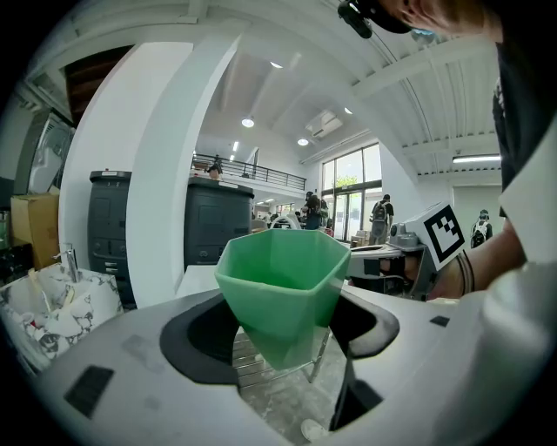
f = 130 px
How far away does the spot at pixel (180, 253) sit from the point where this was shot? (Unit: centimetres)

About 59.3 centimetres.

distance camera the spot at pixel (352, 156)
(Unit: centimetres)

Looks like 536.0 centimetres.

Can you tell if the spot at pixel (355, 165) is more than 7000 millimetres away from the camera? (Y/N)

N

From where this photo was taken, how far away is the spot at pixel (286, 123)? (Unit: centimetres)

Close to 512.9 centimetres.

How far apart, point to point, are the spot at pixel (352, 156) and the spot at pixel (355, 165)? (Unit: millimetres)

approx 522 millimetres

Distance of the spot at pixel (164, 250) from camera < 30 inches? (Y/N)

Y

